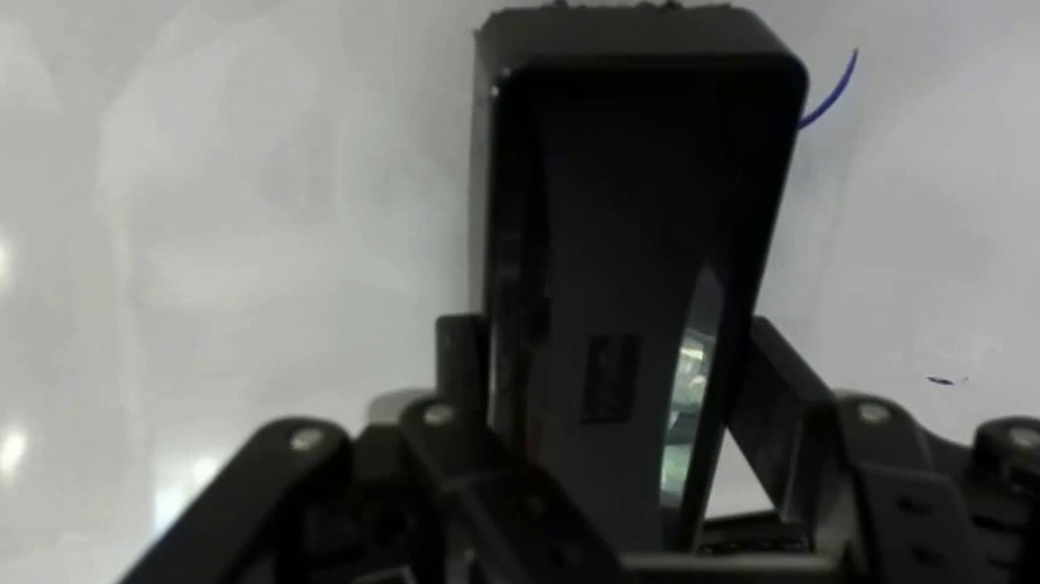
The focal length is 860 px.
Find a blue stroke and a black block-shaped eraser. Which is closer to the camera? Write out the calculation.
Blue stroke: pixel (834, 93), depth: about 19.6 cm
Black block-shaped eraser: pixel (634, 189), depth: about 13.9 cm
Depths: 13.9 < 19.6
Answer: black block-shaped eraser
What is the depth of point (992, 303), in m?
0.24
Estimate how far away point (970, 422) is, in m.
0.28
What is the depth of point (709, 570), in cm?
9.6
